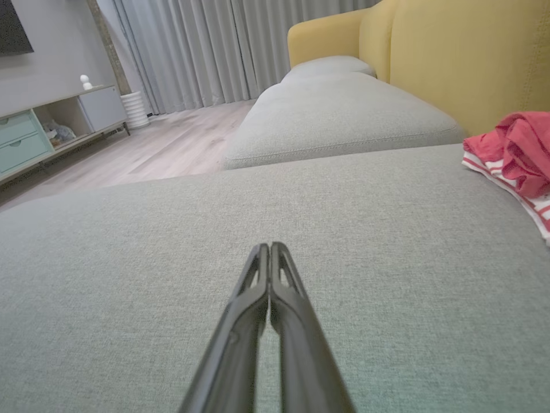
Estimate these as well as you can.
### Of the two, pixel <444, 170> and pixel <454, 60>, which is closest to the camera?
Pixel <444, 170>

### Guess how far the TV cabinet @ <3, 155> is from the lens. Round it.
1.71m

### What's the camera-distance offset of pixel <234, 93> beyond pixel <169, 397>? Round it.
3.48m

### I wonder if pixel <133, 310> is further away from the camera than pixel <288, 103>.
No

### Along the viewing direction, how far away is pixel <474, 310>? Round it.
0.17m

